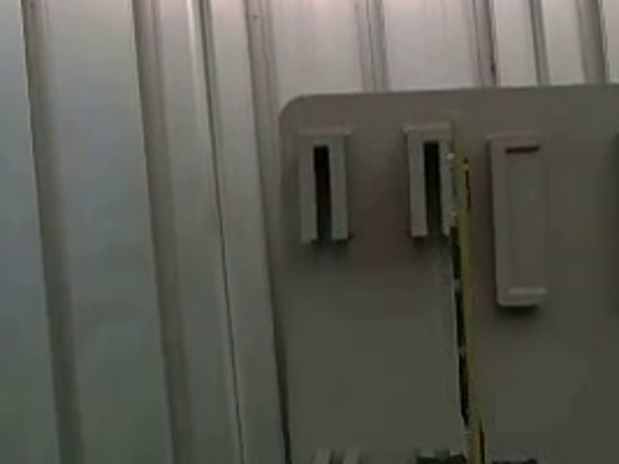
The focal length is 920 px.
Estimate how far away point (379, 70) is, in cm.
33.4
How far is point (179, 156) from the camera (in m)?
0.330
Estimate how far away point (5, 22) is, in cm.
33.0
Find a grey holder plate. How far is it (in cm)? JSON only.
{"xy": [608, 393], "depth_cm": 32.3}
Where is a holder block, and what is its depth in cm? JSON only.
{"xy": [515, 216], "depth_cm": 31.4}
